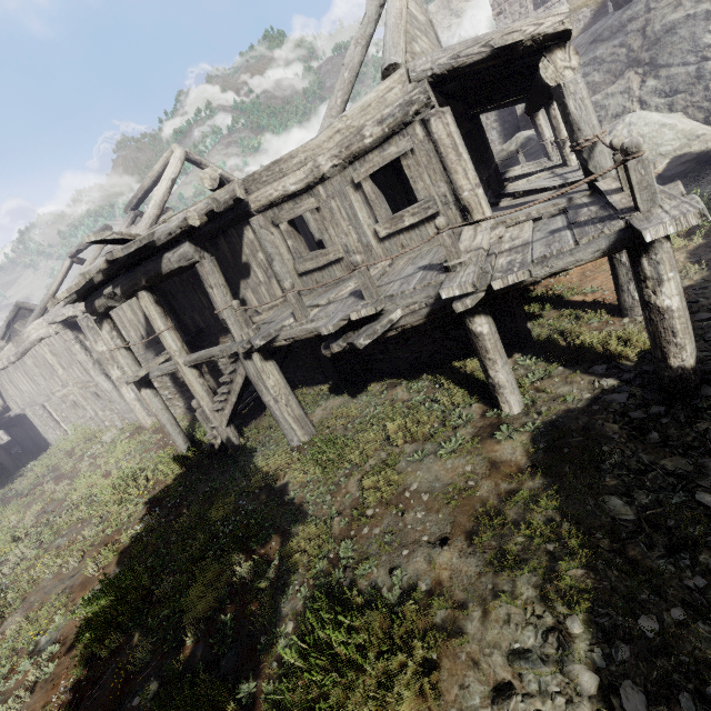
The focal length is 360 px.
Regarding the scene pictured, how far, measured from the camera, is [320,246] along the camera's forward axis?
1112cm

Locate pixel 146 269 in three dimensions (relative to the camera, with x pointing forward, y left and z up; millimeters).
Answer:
(7836, 4616, 1898)

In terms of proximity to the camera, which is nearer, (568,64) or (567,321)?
(568,64)

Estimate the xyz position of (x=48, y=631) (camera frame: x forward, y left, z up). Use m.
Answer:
(6.89, 5.95, -5.35)

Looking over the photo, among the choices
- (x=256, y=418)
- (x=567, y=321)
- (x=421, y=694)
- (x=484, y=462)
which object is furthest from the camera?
(x=256, y=418)

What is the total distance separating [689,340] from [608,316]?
2.78 metres

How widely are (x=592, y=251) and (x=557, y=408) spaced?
2455 mm

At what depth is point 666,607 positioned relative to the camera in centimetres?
313

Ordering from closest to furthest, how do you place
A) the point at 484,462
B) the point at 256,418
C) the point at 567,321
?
the point at 484,462
the point at 567,321
the point at 256,418

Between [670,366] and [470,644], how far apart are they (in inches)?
165

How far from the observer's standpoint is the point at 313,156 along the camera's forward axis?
7.54m

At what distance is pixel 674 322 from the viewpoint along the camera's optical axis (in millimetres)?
4383

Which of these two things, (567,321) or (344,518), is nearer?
(344,518)

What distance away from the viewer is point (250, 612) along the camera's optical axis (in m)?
5.14

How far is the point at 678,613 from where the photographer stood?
305cm

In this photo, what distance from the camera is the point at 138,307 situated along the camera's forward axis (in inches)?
481

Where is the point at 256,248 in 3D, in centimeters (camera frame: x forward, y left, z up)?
(920, 257, 277)

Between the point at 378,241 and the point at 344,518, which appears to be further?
the point at 378,241

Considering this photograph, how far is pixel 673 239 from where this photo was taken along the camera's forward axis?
7922 millimetres

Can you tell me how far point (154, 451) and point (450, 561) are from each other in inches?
465

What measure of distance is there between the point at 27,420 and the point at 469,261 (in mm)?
27768

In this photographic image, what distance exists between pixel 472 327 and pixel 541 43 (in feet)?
14.7

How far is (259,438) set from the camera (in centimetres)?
982
